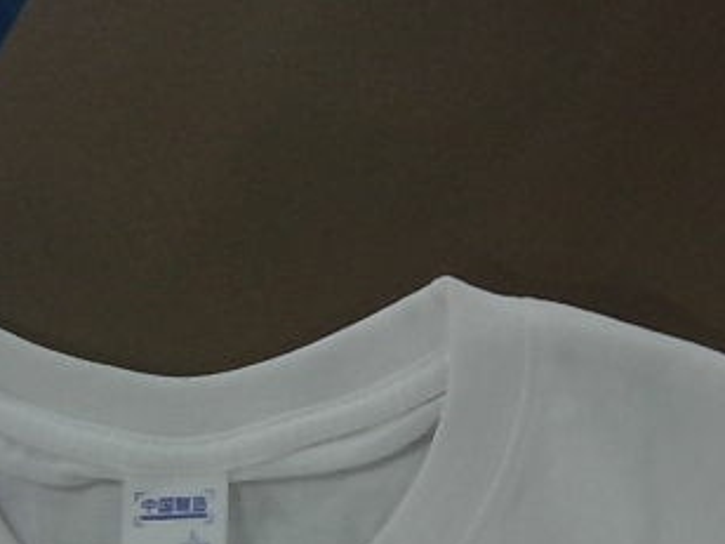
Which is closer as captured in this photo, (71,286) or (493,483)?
(493,483)

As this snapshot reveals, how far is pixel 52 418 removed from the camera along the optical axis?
313mm

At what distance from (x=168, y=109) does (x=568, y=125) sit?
11.2 centimetres

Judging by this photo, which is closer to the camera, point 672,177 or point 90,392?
point 672,177

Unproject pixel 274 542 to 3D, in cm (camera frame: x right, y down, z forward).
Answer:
(-2.5, 7.7, 30.9)

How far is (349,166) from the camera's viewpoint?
305mm

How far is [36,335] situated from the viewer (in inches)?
12.57

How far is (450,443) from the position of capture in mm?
298

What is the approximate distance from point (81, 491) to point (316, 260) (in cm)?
9.6

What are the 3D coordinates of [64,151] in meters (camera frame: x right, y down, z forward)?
(-0.085, -0.034, 0.317)

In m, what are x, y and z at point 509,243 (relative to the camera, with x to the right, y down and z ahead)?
(0.040, -0.008, 0.298)

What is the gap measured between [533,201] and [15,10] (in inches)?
6.21

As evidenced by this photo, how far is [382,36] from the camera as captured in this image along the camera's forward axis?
0.992 feet

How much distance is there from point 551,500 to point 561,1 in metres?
0.14

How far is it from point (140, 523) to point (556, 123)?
163mm

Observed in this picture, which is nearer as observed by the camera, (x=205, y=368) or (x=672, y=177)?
(x=672, y=177)

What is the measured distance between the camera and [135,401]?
310mm

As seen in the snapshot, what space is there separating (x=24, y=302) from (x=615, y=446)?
0.17 meters

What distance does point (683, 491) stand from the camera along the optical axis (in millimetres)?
286

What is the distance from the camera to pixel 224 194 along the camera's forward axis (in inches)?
12.22

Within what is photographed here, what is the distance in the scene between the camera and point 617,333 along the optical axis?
0.29 metres
